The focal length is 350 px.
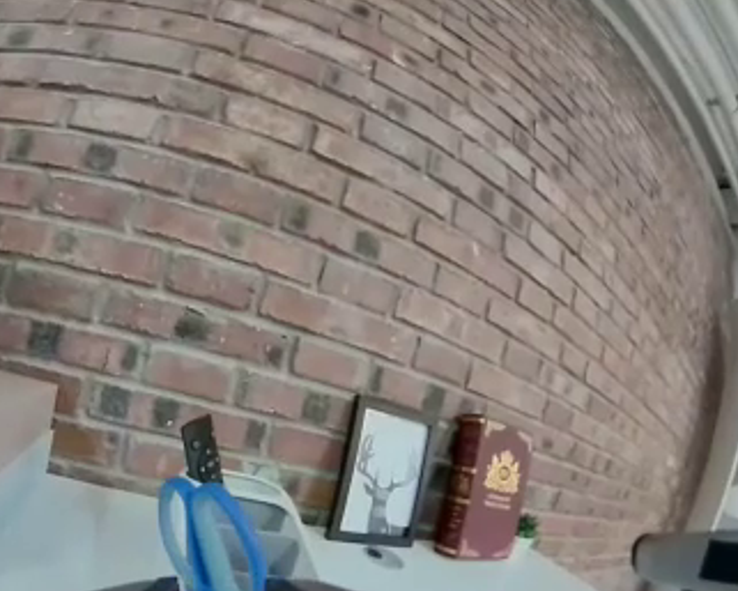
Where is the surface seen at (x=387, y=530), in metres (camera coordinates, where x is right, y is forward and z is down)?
(0.050, 0.447, 0.330)

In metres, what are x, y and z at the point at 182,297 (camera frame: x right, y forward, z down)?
(-0.217, 0.383, -0.007)

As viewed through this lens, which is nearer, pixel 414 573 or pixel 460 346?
pixel 414 573

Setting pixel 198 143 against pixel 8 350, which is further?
pixel 198 143

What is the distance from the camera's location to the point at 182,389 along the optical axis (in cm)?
36.7

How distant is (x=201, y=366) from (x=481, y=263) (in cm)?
48.4

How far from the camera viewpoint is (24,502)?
182mm

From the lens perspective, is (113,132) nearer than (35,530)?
No

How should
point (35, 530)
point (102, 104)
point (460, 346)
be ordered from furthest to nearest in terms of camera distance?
point (460, 346) → point (102, 104) → point (35, 530)

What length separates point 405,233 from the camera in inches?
21.99

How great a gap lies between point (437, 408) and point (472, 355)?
109mm

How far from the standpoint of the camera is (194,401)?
1.221ft

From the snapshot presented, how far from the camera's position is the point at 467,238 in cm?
62.6

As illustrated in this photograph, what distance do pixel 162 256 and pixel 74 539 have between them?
33.4 centimetres

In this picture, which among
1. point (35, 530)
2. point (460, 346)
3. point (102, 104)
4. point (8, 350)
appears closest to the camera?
point (35, 530)

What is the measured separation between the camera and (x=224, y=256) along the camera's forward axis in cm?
41.6

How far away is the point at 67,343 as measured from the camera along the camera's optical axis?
0.990 feet

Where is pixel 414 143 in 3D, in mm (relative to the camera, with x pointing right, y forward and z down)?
(80, 592, -239)

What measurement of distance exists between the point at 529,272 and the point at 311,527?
596 millimetres

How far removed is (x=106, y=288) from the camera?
0.34 m

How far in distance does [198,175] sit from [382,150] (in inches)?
10.77

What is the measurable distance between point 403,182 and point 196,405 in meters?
0.44

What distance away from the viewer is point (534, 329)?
0.70 meters
